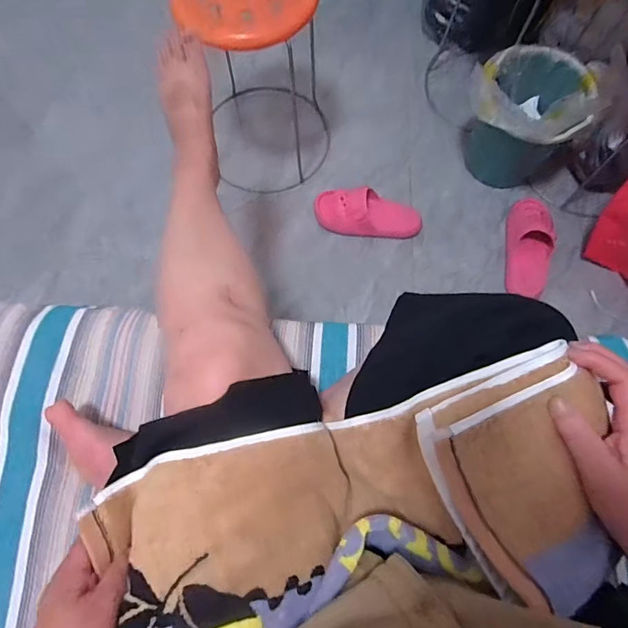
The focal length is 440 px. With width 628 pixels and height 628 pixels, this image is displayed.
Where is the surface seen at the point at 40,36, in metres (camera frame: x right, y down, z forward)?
(-0.968, -0.982, 1.550)

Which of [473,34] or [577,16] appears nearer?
[577,16]

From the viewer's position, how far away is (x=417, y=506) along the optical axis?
37.7cm

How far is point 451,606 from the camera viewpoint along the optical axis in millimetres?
278

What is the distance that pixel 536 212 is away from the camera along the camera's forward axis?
3.563 feet

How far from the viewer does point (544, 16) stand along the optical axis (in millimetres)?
1421

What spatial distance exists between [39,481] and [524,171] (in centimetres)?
123.4

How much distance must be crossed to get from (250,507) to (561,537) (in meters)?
0.240

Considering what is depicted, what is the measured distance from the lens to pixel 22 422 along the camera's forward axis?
469 millimetres

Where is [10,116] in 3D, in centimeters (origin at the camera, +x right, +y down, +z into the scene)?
(-99.2, -64.7, 143.4)

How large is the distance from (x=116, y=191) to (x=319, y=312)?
2.166 ft

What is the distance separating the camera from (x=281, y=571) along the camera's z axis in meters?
0.323

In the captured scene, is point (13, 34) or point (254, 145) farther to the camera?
point (13, 34)

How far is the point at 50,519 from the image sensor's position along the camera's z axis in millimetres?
447

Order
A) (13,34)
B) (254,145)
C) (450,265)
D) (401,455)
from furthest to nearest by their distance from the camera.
(13,34), (254,145), (450,265), (401,455)

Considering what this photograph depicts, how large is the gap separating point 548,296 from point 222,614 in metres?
1.055

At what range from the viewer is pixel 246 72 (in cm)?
136.1

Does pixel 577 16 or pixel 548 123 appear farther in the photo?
pixel 577 16

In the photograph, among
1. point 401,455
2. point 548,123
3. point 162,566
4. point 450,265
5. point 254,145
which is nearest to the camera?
point 162,566

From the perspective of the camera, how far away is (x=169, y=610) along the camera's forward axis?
0.302m

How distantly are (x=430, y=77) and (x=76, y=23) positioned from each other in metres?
1.245

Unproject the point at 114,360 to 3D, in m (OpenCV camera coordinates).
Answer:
(-0.231, 0.054, 0.509)

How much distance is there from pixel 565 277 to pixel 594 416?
0.858 meters
